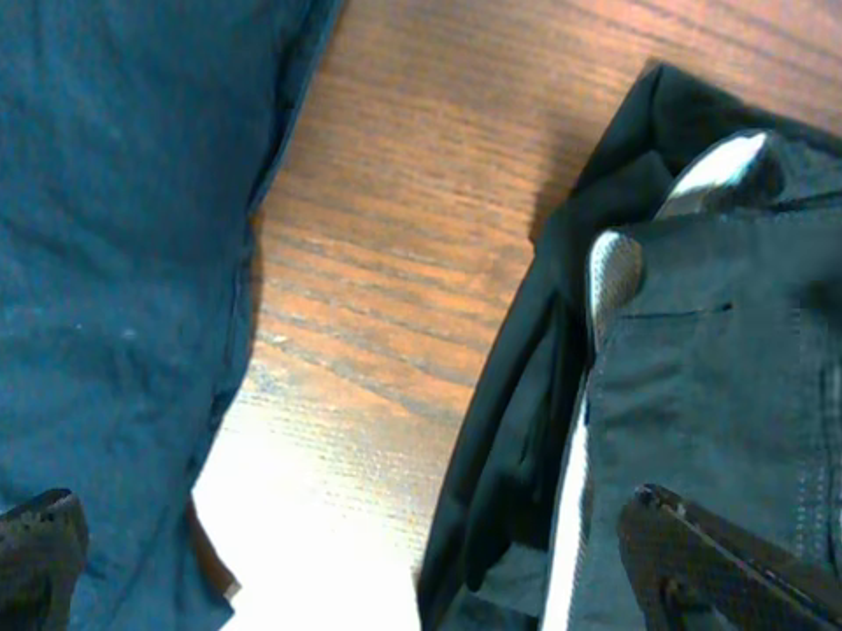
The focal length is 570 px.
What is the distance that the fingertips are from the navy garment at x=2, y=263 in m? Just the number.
0.139
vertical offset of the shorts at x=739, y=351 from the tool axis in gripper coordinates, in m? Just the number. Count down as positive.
+0.053
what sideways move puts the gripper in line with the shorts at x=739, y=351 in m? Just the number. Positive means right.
+0.172
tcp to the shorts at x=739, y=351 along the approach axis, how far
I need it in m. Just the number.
0.149
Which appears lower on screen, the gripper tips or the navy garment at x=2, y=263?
the gripper tips
